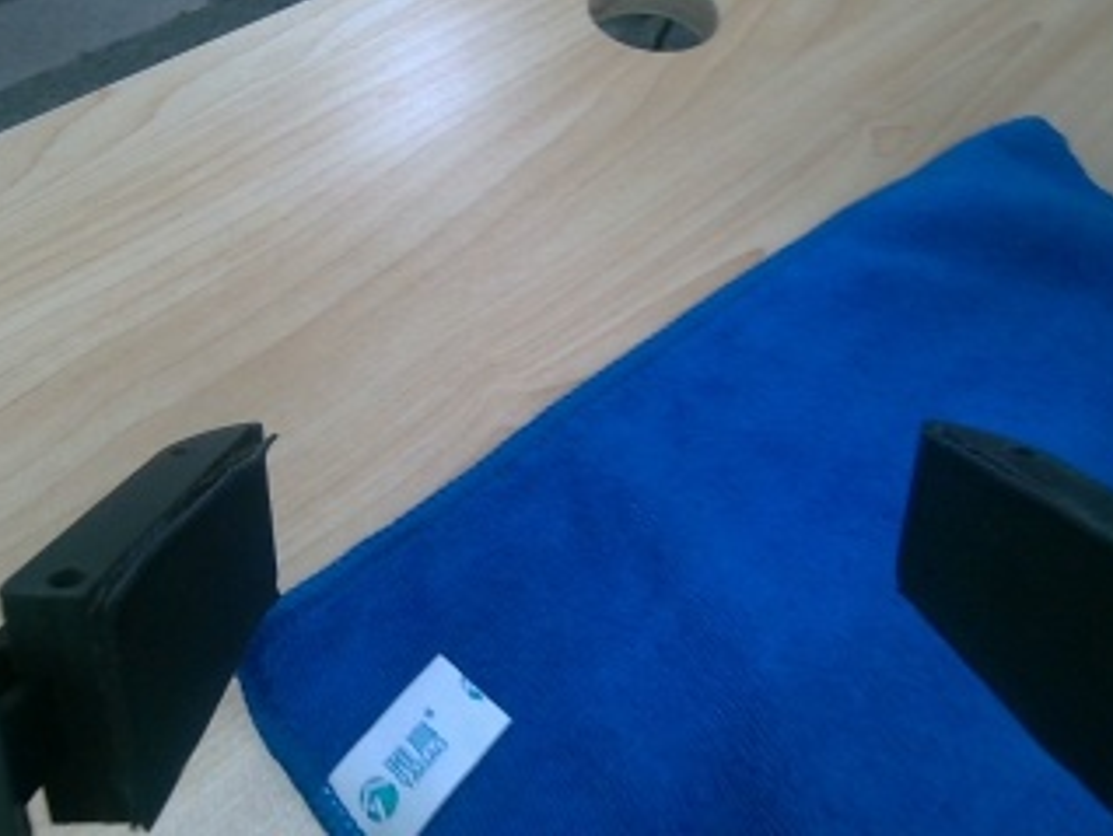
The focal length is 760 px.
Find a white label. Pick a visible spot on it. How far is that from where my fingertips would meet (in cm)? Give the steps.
Where the fingertips would meet: at (570, 466), depth ≈ 11.4 cm
White label: at (418, 746), depth ≈ 15.5 cm
Ahead = object depth - fingertip depth = 15.5 - 11.4 = 4.1 cm
Right of the fingertips ≈ -2.7 cm
Down from the fingertips ≈ 6.0 cm
Distance = √(ahead² + right² + down²) = √(4.1² + (-2.7)² + 6.0²) = 7.8 cm
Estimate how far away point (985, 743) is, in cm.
15.9
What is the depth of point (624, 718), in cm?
15.9
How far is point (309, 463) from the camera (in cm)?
18.7
